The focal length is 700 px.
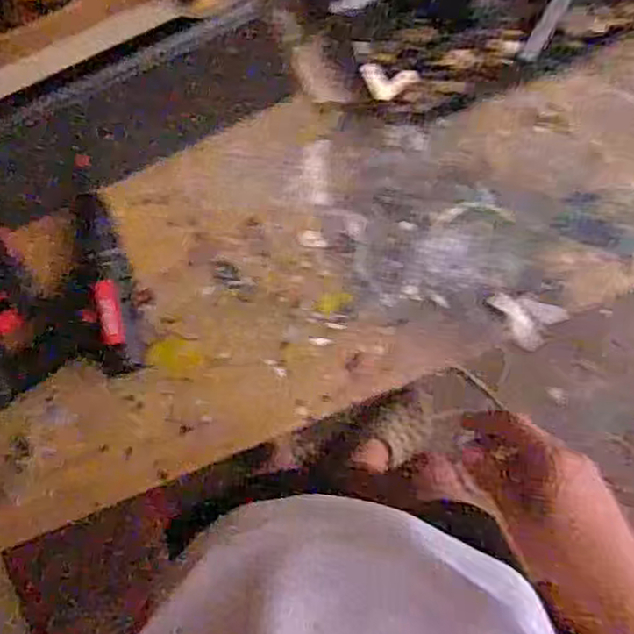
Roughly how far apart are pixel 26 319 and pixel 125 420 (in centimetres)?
14.5

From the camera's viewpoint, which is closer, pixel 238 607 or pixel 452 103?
pixel 238 607

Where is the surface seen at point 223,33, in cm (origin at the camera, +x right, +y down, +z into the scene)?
(-9.3, -28.0, 66.9)

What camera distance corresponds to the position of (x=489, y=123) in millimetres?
720

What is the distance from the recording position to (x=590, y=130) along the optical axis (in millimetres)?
733

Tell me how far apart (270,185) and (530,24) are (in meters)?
0.286

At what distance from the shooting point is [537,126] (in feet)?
2.387

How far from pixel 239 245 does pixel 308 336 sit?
0.377 feet

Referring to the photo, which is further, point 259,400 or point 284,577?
point 259,400

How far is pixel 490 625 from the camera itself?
0.479m

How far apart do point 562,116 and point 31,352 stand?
57.4 cm

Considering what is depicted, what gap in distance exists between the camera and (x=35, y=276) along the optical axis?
661mm

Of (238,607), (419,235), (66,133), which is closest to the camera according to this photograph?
(238,607)

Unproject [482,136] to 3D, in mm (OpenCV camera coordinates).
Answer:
(156, -179, 721)

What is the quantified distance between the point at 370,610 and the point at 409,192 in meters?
0.404

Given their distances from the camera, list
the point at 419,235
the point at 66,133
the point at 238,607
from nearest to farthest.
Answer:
the point at 238,607 → the point at 66,133 → the point at 419,235

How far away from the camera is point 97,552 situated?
2.288 ft

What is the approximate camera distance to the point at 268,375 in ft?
2.316

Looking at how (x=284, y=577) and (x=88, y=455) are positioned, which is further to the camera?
(x=88, y=455)

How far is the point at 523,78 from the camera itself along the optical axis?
718 mm

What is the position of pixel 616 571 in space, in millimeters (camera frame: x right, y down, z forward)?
(174, 152, 477)

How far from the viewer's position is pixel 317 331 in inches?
28.12

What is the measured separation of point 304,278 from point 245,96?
0.631ft
